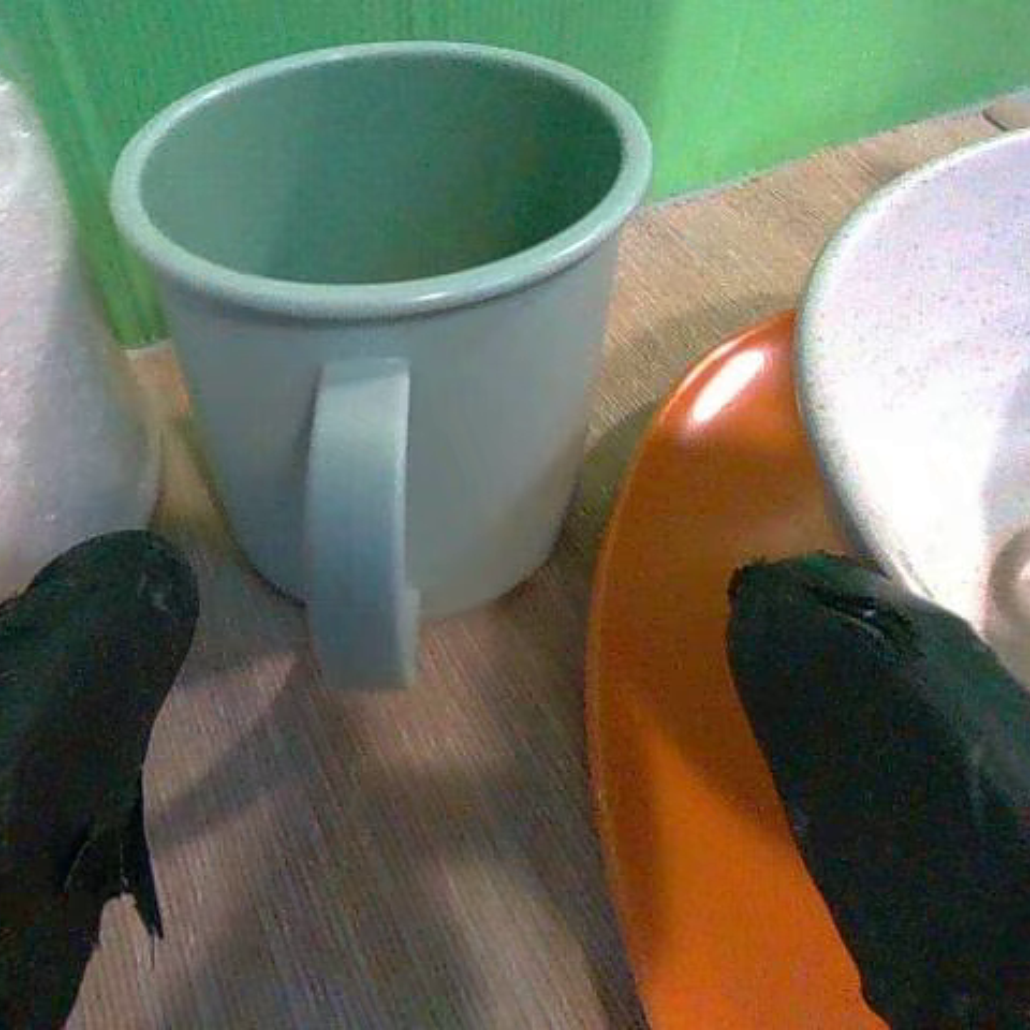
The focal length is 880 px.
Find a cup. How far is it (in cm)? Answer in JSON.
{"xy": [374, 226], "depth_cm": 17.3}
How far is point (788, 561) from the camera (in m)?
0.090
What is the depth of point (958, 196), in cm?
13.9
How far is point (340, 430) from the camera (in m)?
0.114
